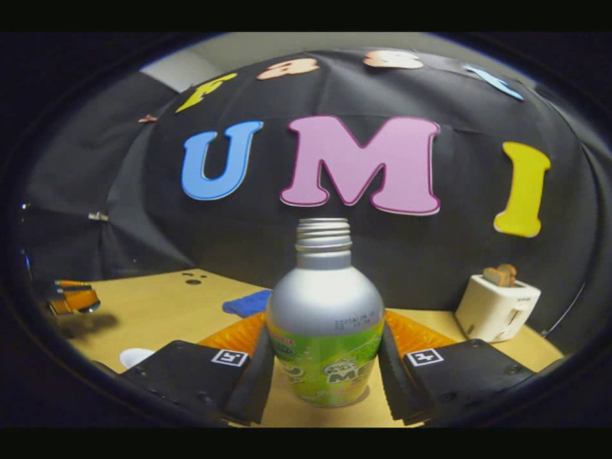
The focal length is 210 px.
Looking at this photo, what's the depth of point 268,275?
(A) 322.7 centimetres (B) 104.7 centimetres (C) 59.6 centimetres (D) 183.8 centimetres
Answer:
C
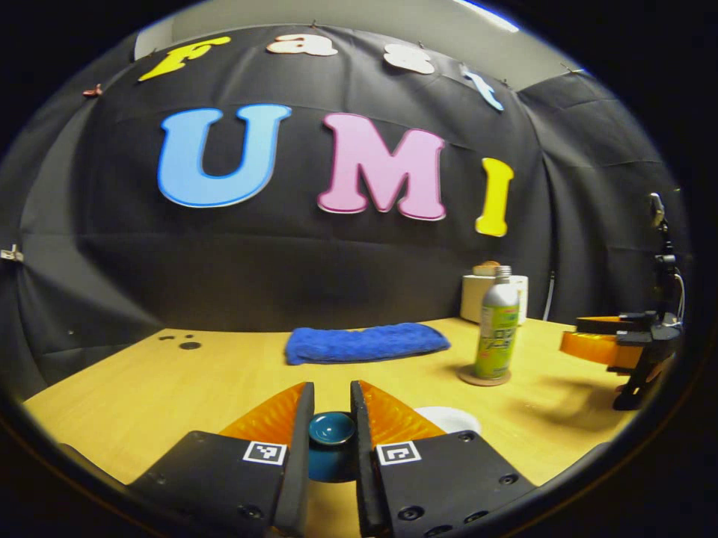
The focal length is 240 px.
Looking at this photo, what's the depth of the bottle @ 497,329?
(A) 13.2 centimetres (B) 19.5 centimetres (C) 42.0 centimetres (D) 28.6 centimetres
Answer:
D
